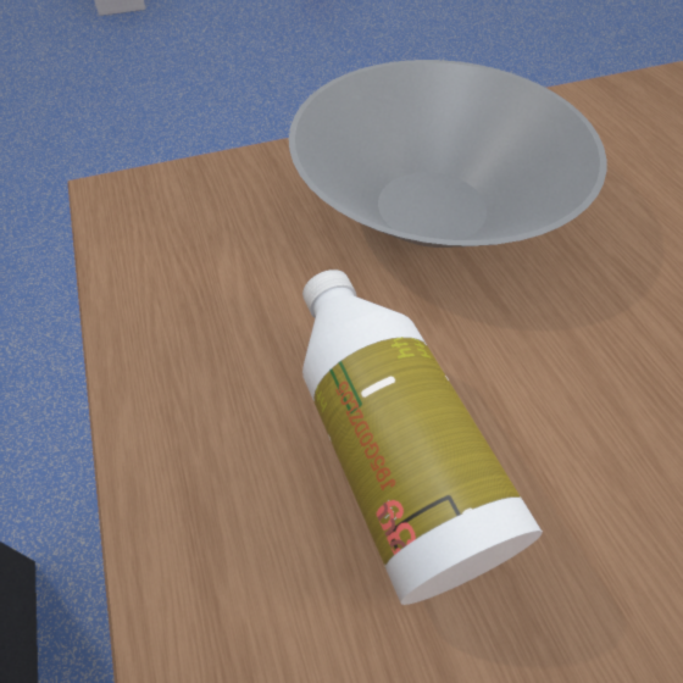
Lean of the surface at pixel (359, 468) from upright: 26 degrees
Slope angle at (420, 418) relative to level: 0 degrees
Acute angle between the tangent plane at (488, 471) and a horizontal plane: 32 degrees
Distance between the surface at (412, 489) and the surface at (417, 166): 12 inches
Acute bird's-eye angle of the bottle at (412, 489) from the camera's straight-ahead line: 23 degrees
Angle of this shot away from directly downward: 36 degrees
